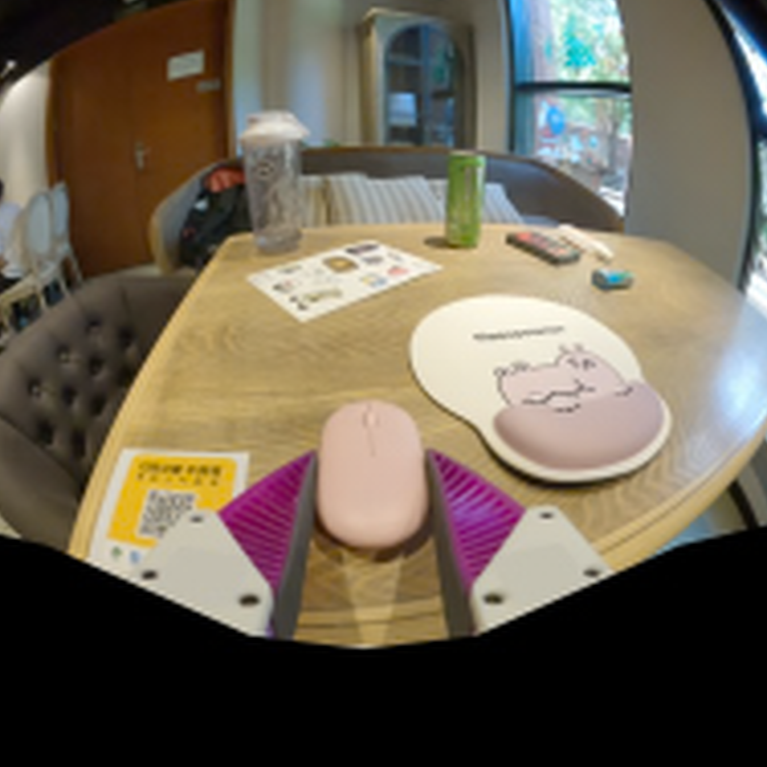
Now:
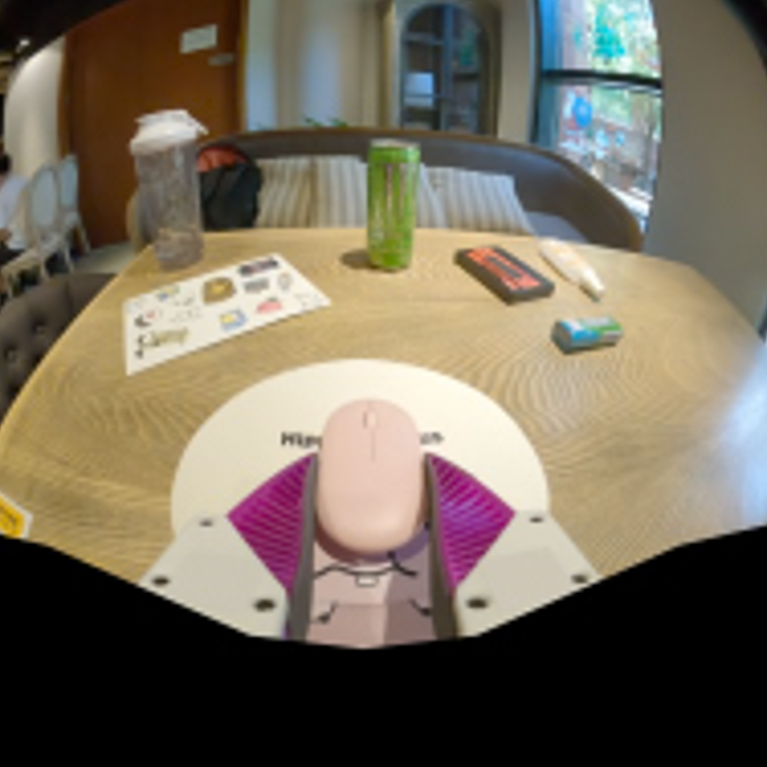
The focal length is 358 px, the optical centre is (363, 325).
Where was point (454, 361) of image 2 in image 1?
[543, 295]
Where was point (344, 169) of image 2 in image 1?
[357, 184]
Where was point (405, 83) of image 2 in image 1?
[389, 103]
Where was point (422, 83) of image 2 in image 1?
[405, 103]
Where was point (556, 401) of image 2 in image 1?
[611, 313]
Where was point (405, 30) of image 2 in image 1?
[387, 52]
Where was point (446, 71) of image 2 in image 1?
[426, 90]
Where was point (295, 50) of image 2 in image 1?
[281, 75]
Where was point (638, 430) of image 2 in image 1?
[662, 327]
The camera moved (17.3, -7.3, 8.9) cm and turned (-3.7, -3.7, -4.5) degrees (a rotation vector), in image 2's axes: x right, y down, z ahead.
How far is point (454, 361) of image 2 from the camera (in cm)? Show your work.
Match in image 1: (543, 295)
Lens distortion: too large to triangulate
Depth ~ 29.1 cm
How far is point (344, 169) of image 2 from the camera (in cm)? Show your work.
Match in image 1: (357, 184)
Lens distortion: too large to triangulate
Depth ~ 120.5 cm
